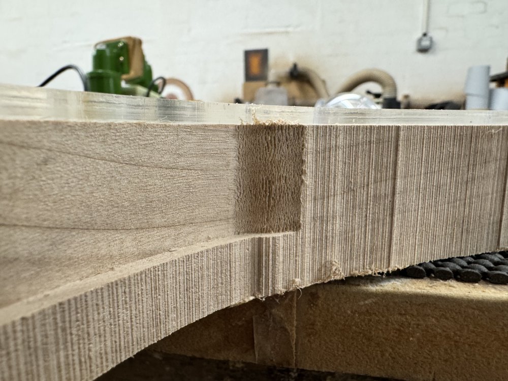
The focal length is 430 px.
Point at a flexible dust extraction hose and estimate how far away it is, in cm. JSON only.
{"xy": [375, 78], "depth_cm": 235.2}
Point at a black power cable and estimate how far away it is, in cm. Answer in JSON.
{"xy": [63, 70], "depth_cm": 167.5}
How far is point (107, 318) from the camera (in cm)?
79.6
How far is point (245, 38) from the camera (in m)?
2.783
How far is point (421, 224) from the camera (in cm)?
106.5
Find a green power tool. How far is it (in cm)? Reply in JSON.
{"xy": [122, 69], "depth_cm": 190.3}
